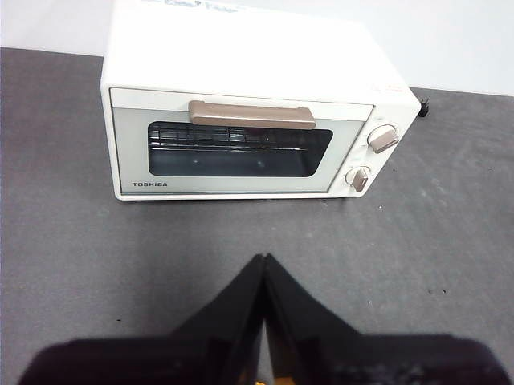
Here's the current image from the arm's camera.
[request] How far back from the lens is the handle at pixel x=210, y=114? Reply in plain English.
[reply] The distance between the lens and the handle at pixel x=210, y=114 is 36.1 cm.
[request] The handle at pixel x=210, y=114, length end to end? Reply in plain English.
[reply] Along its longest axis, the handle at pixel x=210, y=114 measures 13.3 cm.
